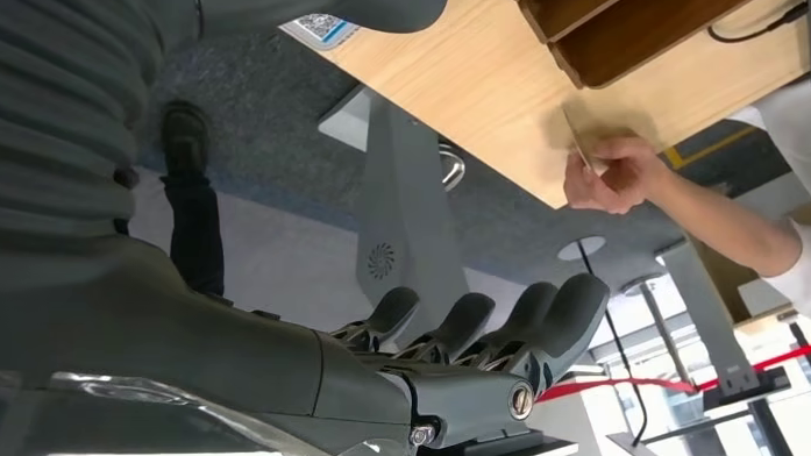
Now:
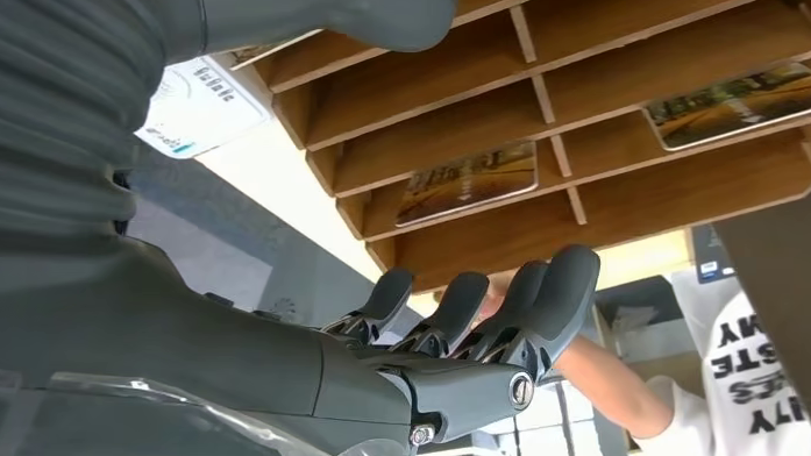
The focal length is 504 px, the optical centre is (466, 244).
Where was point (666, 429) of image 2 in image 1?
[797, 261]
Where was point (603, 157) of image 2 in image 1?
out of view
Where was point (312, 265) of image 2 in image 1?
[396, 207]
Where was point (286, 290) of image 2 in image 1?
[379, 236]
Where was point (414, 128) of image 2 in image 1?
out of view
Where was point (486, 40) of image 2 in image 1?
out of view
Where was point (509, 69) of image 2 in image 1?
out of view
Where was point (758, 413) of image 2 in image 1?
out of view
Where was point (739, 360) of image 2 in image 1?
out of view
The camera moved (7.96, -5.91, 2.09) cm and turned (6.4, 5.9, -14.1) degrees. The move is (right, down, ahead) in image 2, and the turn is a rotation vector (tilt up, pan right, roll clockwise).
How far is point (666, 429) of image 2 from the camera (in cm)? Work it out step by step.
Match in image 1: (797, 261)
Lens distortion: small
With the camera's turn undone = (797, 261) rotated by (-6.4, -5.9, 14.1) degrees = (713, 386)
Disparity in x = 713 - 666 = 47 px
Pixels from centre = 713 - 466 = 247 px
Depth = (focal length · move right - pixels from centre · move ahead) / disparity = (504 · 7.96 - 247 · 2.09) / 47 = (4011.84 - 516.23) / 47 = 3495.61 / 47 = 74.4 cm
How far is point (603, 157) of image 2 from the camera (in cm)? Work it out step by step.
Match in image 1: out of view, so can't triangulate
Estimated depth ≈ 20.6 cm
